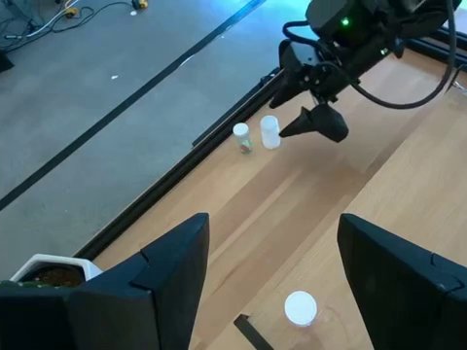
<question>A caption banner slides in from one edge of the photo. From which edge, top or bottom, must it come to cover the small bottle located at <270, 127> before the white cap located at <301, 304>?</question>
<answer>Top.</answer>
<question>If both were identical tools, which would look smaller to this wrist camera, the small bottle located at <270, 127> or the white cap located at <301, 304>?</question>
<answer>The small bottle.</answer>
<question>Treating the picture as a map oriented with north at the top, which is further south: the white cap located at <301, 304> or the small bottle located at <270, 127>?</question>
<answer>The white cap.</answer>
